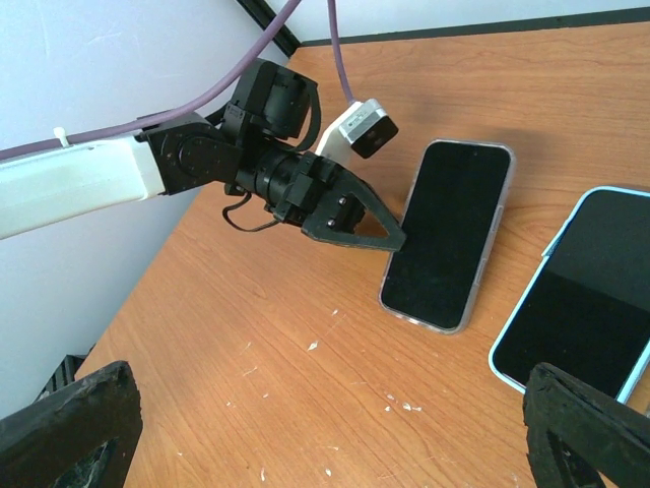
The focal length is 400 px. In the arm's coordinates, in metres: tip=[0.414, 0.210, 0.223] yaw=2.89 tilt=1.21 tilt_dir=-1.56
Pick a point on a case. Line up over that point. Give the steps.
Case: at (642, 363)
Where the gripper would land: (535, 472)
Error right in the picture ≈ 0.072 m
Error up in the picture ≈ 0.045 m
Picture right, in the arm's axes = (cos(yaw), sin(yaw)) = (cos(2.89), sin(2.89)) = (-0.969, 0.249)
Picture up, in the arm's axes = (-sin(yaw), cos(yaw)) = (-0.249, -0.969)
Move = error right × picture right + error up × picture up = 0.072 × (-0.969, 0.249) + 0.045 × (-0.249, -0.969) = (-0.081, -0.026) m
Goal = tip + move = (0.414, 0.210) + (-0.081, -0.026) = (0.333, 0.184) m
Distance to move = √((-0.081)² + (-0.026)²) = 0.085 m
Already lined up (within 0.02 m)? 0.085 ≥ 0.02, so no
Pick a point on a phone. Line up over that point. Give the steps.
Phone: at (457, 197)
Where the gripper would land: (535, 472)
Error right in the picture ≈ 0.005 m (measured in the arm's xy plane; from this camera angle, the point appears left of the landing spot)
Error up in the picture ≈ 0.186 m
Picture right, in the arm's axes = (cos(yaw), sin(yaw)) = (cos(2.89), sin(2.89)) = (-0.969, 0.249)
Picture up, in the arm's axes = (-sin(yaw), cos(yaw)) = (-0.249, -0.969)
Move = error right × picture right + error up × picture up = 0.005 × (-0.969, 0.249) + 0.186 × (-0.249, -0.969) = (-0.051, -0.179) m
Goal = tip + move = (0.414, 0.210) + (-0.051, -0.179) = (0.363, 0.031) m
Distance to move = √((-0.051)² + (-0.179)²) = 0.186 m
Already lined up (within 0.02 m)? 0.186 ≥ 0.02, so no
